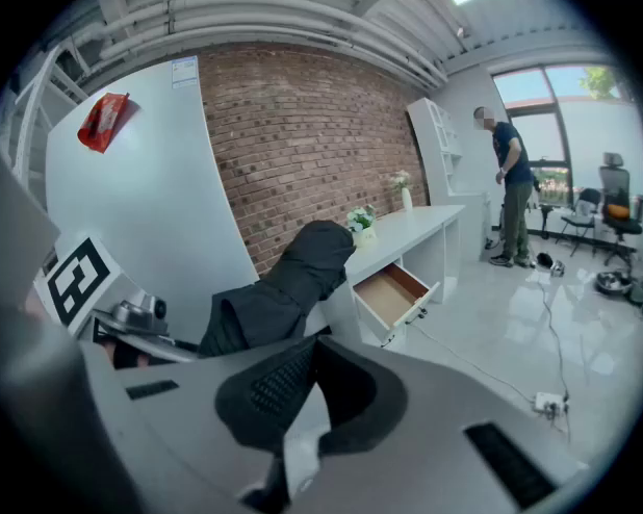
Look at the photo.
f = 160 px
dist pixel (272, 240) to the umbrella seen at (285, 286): 0.87 m
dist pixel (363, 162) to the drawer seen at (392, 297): 1.12 m
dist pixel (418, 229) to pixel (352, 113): 1.18 m
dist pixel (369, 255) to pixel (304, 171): 0.75 m
